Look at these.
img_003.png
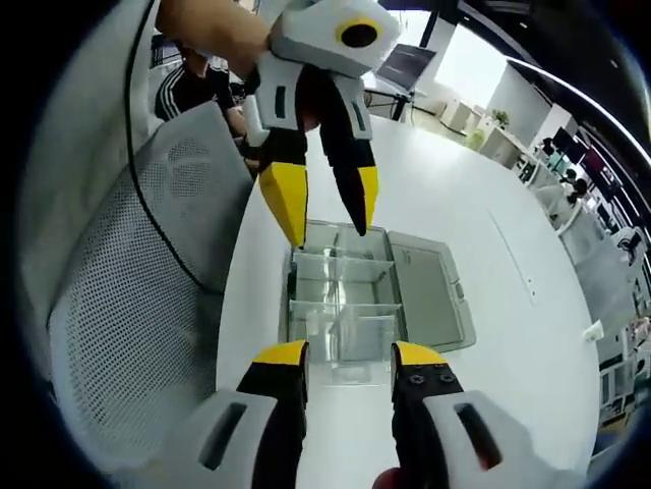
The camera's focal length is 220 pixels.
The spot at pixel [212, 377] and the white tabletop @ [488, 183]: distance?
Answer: 88.9 cm.
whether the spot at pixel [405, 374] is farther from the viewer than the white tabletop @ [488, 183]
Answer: Nope.
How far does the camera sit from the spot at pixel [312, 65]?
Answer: 11.1 cm.
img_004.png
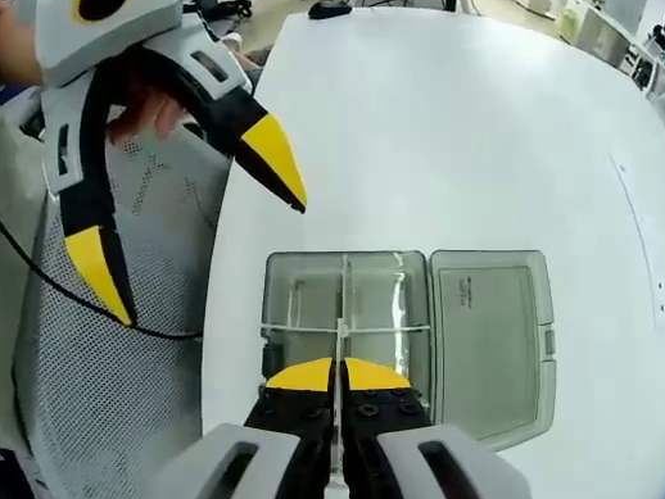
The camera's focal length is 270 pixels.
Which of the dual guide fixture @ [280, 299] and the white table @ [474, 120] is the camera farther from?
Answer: The white table.
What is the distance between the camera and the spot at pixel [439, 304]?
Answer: 18.6 cm.
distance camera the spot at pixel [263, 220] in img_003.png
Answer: 30.1 cm.
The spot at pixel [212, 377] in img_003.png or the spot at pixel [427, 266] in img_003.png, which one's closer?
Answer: The spot at pixel [212, 377] in img_003.png.
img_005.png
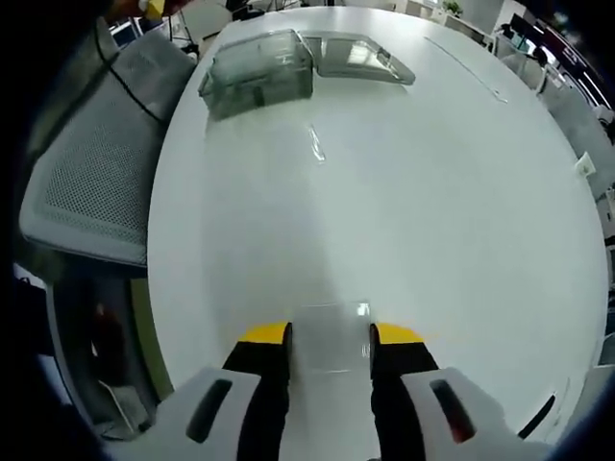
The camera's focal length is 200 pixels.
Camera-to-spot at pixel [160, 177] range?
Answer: 15.9 cm.
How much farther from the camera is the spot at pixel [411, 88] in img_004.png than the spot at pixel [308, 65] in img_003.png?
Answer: 20.5 cm.
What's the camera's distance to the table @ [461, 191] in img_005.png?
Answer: 15.1 cm.
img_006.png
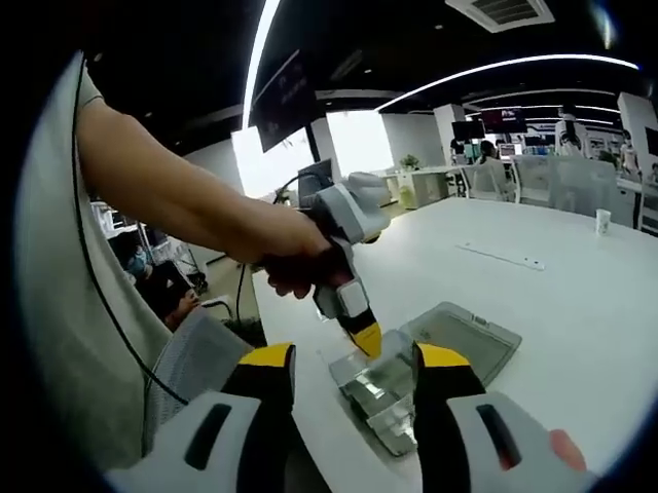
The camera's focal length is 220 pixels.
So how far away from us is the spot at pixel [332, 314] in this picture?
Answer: 20.2 cm.
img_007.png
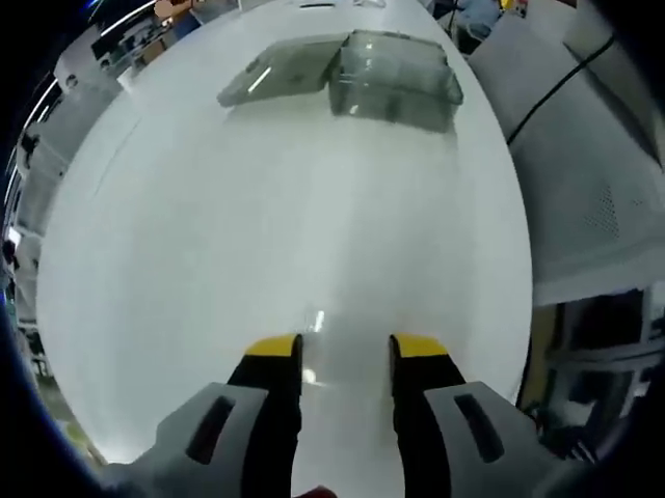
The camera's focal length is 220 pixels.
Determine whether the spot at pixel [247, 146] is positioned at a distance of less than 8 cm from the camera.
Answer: Nope.
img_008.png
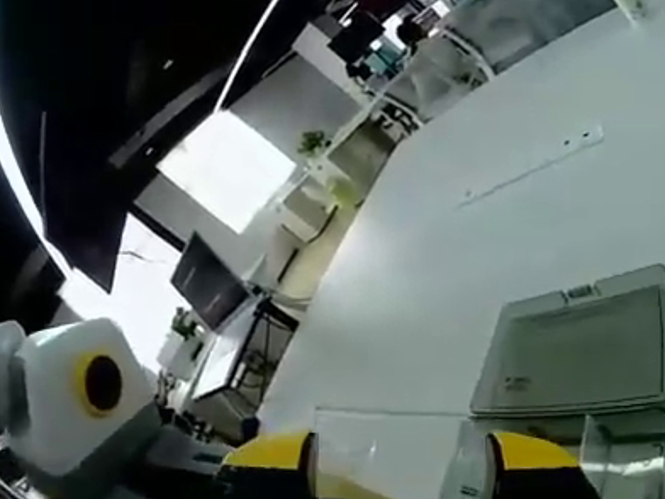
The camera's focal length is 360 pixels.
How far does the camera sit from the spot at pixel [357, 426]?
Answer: 42.7 cm.
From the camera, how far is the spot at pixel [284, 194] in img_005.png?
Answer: 14.9 cm.
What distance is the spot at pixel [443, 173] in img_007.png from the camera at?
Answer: 16.4 cm.
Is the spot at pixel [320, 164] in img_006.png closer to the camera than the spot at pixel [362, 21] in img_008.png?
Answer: Yep.
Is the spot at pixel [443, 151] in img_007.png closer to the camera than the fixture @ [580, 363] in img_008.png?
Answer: Yep.
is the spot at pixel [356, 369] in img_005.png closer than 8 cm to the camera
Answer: Nope.
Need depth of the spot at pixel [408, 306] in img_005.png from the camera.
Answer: 12.5 cm.
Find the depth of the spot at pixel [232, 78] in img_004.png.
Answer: 10.7 cm.
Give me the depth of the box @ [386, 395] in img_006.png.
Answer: 24.1 cm.
